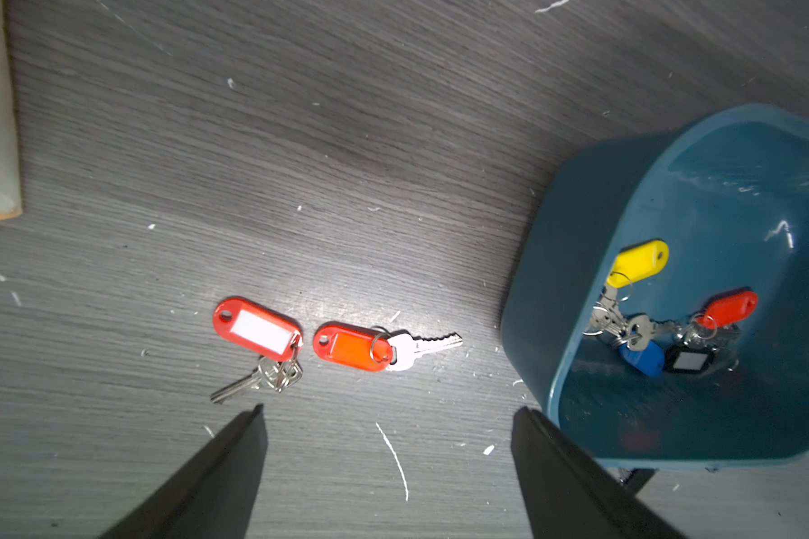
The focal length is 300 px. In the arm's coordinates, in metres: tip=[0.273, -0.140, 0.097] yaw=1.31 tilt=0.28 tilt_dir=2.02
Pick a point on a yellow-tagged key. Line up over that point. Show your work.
Yellow-tagged key: at (642, 261)
Spot straight below the gripper: (350, 310)
Offset right in the image ≈ 0.186 m
Offset up in the image ≈ 0.019 m
Image right, in the arm's axes = (cos(yaw), sin(yaw)) = (cos(1.31), sin(1.31)) = (0.258, 0.966)
Image up, in the arm's axes = (-sin(yaw), cos(yaw)) = (-0.966, 0.258)
Move = offset right * image right + offset up * image up = 0.186 * (0.258, 0.966) + 0.019 * (-0.966, 0.258) = (0.030, 0.185) m
New position = tip + move = (0.273, -0.140) + (0.030, 0.185) = (0.303, 0.045) m
Length of the move = sqrt(0.030^2 + 0.185^2) = 0.187 m
Lined up already (within 0.02 m)? 0.187 >= 0.02, so no
